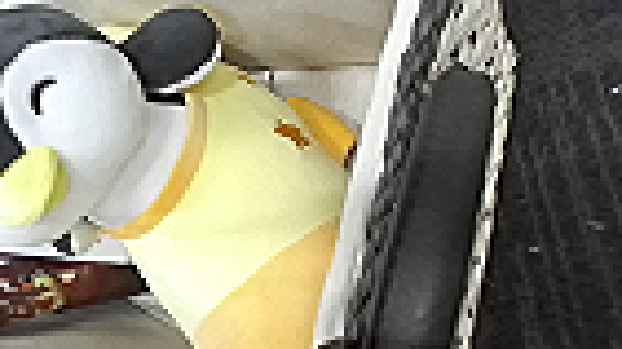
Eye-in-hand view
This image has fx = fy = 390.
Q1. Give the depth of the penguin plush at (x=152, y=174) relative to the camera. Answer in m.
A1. 0.180 metres

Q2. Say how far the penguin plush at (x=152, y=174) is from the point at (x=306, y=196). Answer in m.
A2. 0.077 metres

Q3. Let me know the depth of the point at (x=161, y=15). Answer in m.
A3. 0.201 metres

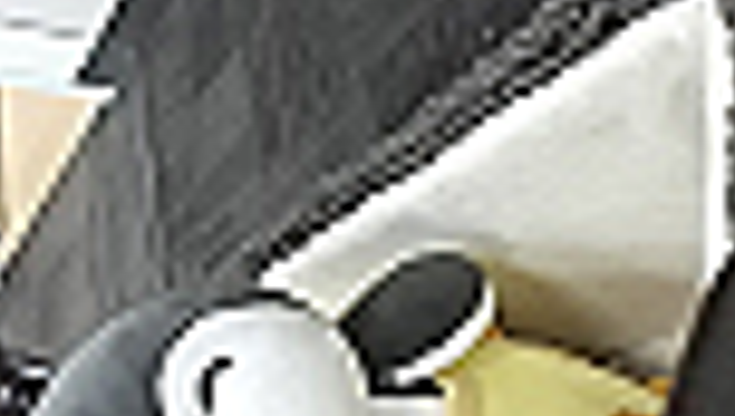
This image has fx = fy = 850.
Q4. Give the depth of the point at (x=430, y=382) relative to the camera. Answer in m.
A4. 0.269 metres

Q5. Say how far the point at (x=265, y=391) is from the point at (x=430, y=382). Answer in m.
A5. 0.059 metres

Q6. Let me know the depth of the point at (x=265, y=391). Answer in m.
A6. 0.235 metres

